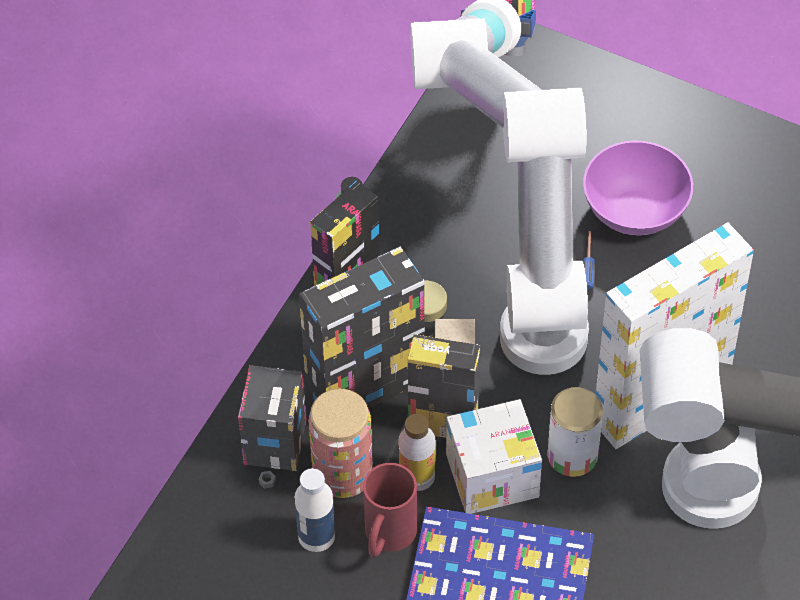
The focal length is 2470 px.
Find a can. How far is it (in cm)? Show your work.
Pixel: (574, 431)
Opposite edges: (549, 429), (600, 434)
Size in pixels = sqrt((600 - 549)**2 + (434 - 429)**2) = 51 px
Actual size ~ 6.6 cm
Distance = focal length * actual size / size in pixels = 2470 * 6.6 / 51 = 319.6 cm
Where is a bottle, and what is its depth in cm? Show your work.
Pixel: (418, 450)
Opposite edges: (399, 452), (434, 452)
Size in pixels = 434 - 399 = 35 px
Actual size ~ 4.5 cm
Distance = focal length * actual size / size in pixels = 2470 * 4.5 / 35 = 317.6 cm
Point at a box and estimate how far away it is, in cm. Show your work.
Pixel: (442, 379)
Opposite edges: (408, 385), (478, 387)
Size in pixels = sqrt((478 - 408)**2 + (387 - 385)**2) = 70 px
Actual size ~ 9.3 cm
Distance = focal length * actual size / size in pixels = 2470 * 9.3 / 70 = 328.2 cm
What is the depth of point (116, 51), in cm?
448.5
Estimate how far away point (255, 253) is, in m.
4.229
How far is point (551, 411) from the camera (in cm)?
314.1
